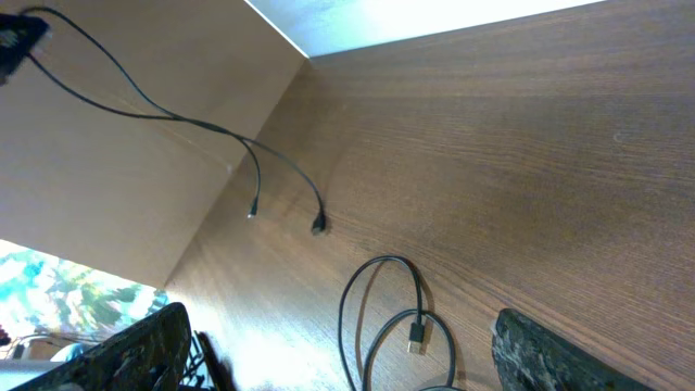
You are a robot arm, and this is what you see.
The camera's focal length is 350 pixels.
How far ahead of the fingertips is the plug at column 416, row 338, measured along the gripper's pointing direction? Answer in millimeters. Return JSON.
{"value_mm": 219}
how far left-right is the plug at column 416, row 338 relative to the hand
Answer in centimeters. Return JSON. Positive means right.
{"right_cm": 7.9}
